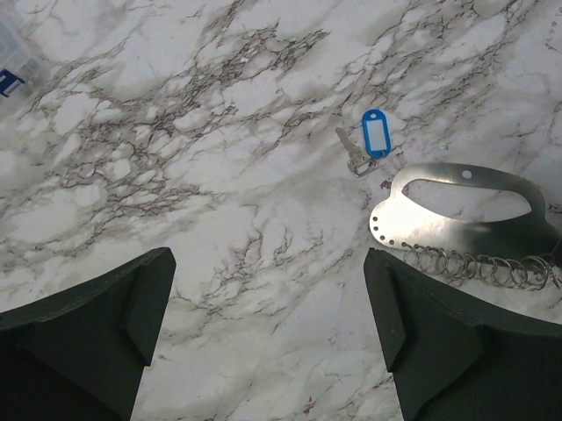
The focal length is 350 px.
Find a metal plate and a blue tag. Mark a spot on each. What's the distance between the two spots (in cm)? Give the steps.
Metal plate: pixel (400, 223), depth ≈ 29.7 cm
Blue tag: pixel (375, 127), depth ≈ 31.7 cm
Offset in the image plane ≈ 8.9 cm
Depth offset = 31.7 − 29.7 = 2.0 cm
Distance = √(offset in the image plane² + depth offset²) = √(8.9² + 2.0²) = 9.1 cm
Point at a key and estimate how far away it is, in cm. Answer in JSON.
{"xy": [360, 160], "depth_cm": 31.5}
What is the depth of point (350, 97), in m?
0.33
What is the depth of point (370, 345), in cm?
28.3
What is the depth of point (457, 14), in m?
0.33
